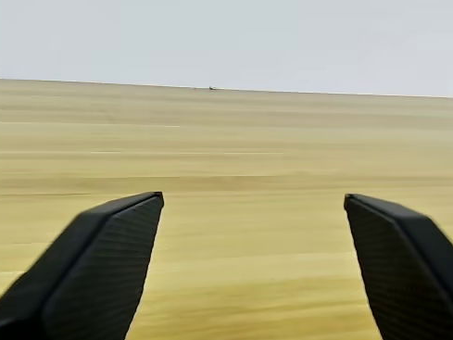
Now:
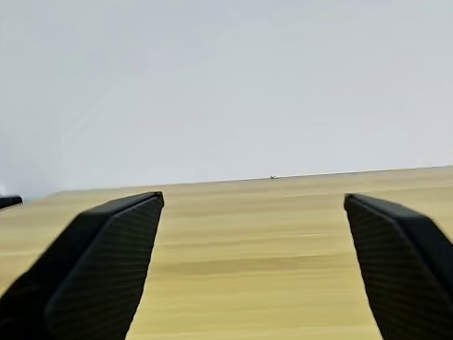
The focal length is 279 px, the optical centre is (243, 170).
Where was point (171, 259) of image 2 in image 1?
[83, 177]
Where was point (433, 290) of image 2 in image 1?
on the gripper
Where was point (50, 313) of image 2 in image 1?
on the gripper
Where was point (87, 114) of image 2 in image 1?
out of view
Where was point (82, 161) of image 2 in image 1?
out of view
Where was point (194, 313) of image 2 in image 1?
hidden
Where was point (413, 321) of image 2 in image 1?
on the gripper
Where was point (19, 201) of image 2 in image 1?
out of view
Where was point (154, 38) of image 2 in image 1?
out of view
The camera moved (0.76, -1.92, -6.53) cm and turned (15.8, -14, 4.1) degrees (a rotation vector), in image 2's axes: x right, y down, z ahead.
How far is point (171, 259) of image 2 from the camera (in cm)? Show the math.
Match in image 1: (83, 177)
Lens distortion: small
Without the rotation = (83, 177) rotated by (-15.8, 14, -4.1) degrees = (162, 261)
Parallax in x = 162 − 171 = -9 px, too small to triangulate
Depth ≈ 36.4 cm
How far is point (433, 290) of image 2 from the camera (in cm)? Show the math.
Match in image 1: it moves with the camera, so can't triangulate
Depth ≈ 5.4 cm
